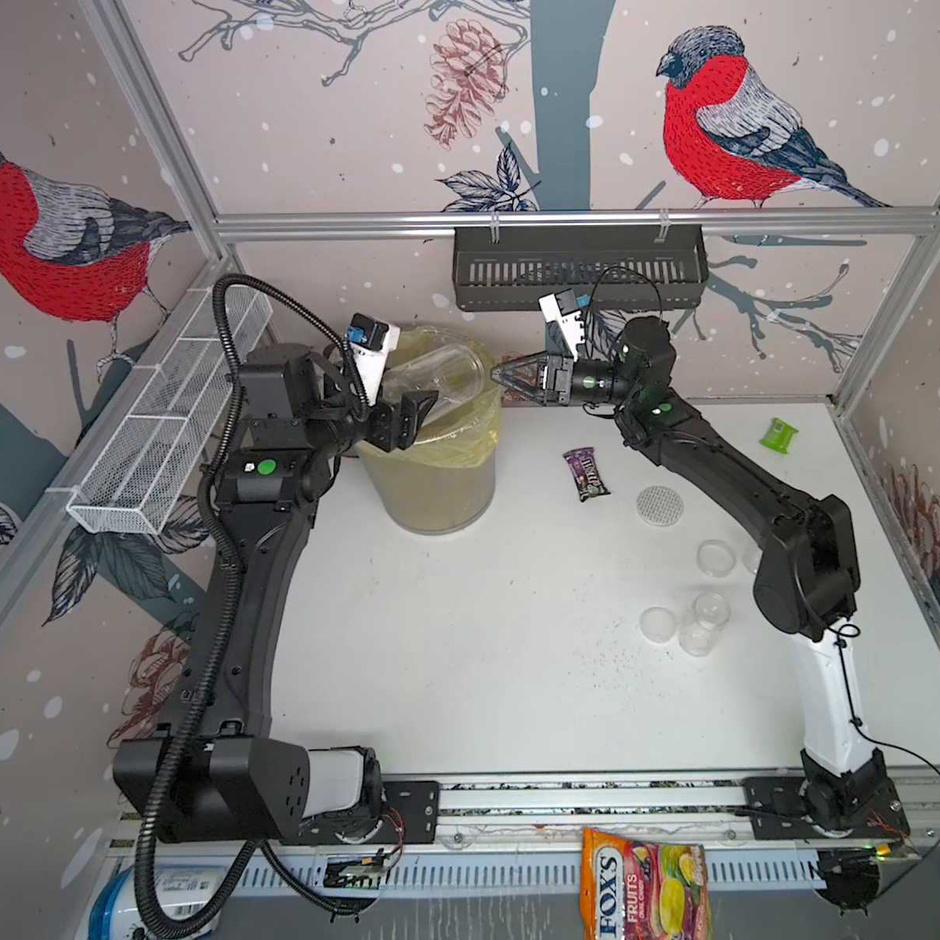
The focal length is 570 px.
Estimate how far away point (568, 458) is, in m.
1.129
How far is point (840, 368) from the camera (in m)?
1.218
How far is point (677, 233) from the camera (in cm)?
93.2
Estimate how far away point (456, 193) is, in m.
0.943
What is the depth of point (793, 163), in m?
0.902
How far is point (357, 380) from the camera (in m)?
0.584
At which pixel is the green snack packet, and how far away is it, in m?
(778, 436), 1.158 m
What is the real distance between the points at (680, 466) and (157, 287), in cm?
79.5
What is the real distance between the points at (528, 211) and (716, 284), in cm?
37.9
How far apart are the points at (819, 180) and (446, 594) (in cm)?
91.4
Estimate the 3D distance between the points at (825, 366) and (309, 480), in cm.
109.3
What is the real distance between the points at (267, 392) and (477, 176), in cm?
58.0
